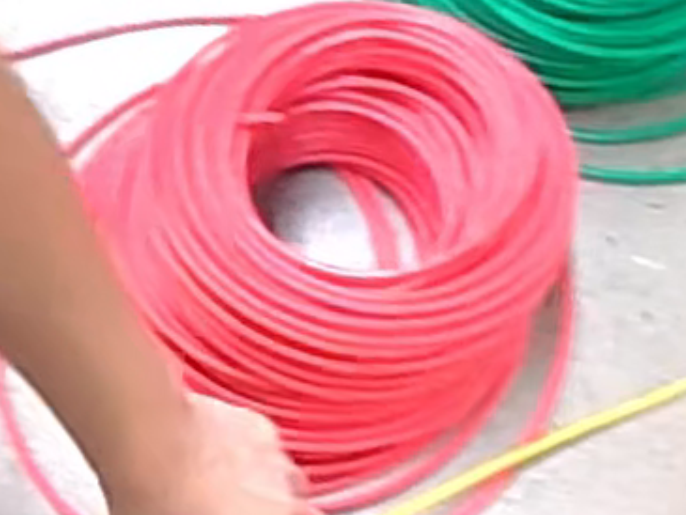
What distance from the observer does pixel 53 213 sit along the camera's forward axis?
1.449 ft

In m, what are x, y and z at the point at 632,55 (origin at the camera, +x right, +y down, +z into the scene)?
(0.172, -0.120, 0.796)

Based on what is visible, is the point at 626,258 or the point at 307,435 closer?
the point at 307,435

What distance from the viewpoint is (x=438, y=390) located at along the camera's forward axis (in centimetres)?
74.1

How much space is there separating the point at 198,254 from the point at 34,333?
8.91 inches

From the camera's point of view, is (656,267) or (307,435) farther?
(656,267)

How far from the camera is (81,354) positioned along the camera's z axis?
489 mm

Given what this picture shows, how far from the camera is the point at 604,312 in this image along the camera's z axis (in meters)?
0.815

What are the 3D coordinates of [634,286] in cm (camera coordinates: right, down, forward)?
(17.9, 1.8, 82.0)

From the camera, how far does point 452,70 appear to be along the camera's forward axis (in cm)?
75.7

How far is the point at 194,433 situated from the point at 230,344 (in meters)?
0.174

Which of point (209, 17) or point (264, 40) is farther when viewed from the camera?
point (209, 17)

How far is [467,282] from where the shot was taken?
699mm

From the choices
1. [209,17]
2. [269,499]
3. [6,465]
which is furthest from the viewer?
[209,17]

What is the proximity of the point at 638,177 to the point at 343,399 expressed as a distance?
252mm

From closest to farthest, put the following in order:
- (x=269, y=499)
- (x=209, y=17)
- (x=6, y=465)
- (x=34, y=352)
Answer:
(x=34, y=352) < (x=269, y=499) < (x=6, y=465) < (x=209, y=17)

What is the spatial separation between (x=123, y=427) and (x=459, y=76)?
326 mm

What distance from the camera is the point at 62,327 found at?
1.573 feet

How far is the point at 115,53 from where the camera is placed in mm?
897

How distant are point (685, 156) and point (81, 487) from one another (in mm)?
424

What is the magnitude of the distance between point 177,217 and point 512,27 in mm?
239

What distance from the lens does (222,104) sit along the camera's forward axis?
2.427ft

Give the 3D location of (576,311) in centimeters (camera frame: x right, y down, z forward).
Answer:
(14.0, 3.2, 80.0)
